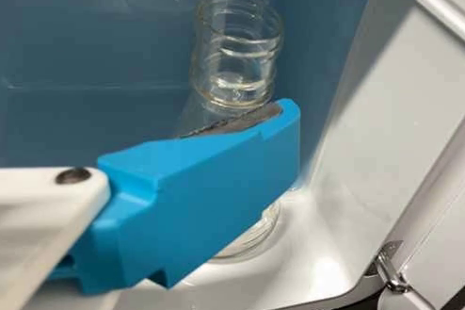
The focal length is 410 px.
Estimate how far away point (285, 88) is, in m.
0.299
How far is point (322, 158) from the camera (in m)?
0.258
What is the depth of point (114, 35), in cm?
29.2
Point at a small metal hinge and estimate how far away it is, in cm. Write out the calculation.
Location: (394, 281)
Edge pixels: (386, 243), (396, 292)
Size in the image = √((396 - 386)² + (292 - 243)²) = 50 px
Actual size ≈ 2.6 cm
Depth = focal length · actual size / size in the image = 410 · 2.6 / 50 = 21.3 cm
